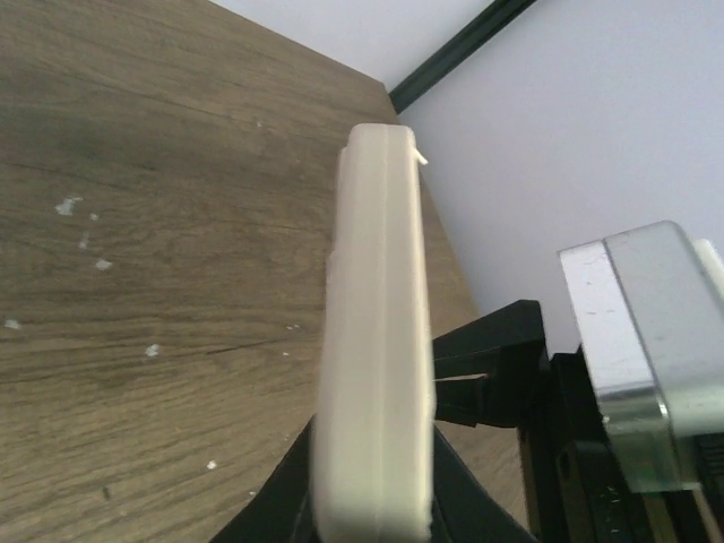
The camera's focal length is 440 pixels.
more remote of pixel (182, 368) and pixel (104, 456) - Pixel (182, 368)
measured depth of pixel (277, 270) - 0.40 m
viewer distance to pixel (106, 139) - 0.33 m
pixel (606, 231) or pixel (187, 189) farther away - Pixel (606, 231)
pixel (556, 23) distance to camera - 0.62 m
